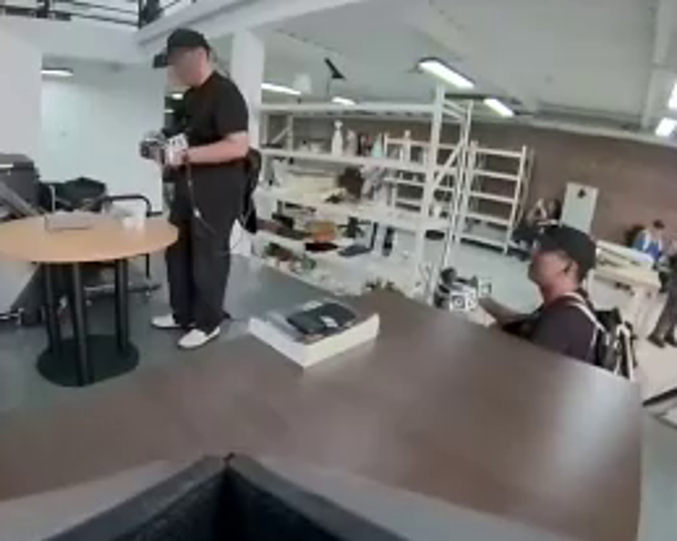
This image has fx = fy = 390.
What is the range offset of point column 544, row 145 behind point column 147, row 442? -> by 594 cm
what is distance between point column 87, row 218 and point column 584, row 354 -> 239 cm or so.
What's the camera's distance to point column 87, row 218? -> It's about 190 cm away.
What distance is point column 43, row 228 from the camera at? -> 163 cm, roughly.
